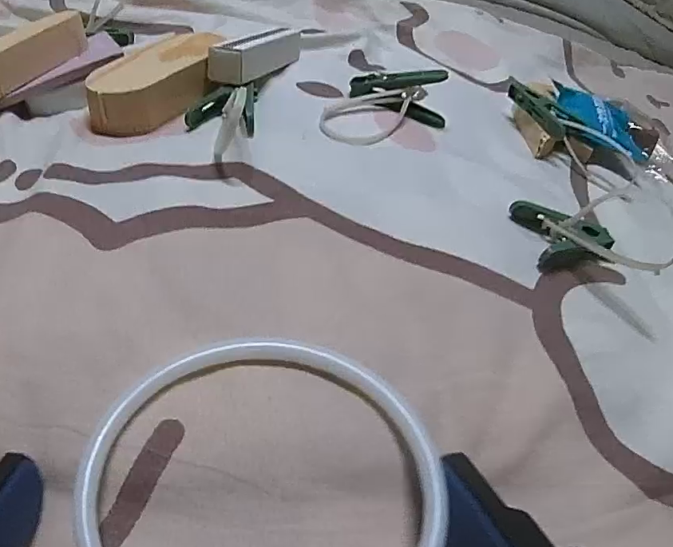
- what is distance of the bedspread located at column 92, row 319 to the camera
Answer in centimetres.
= 12.3
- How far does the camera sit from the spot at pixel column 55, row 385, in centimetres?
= 10.6
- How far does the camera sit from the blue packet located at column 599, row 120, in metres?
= 0.268
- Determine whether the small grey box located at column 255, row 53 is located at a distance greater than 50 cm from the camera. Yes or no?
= no
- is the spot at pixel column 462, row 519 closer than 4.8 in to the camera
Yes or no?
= yes
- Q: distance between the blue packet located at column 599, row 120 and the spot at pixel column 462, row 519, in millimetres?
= 269
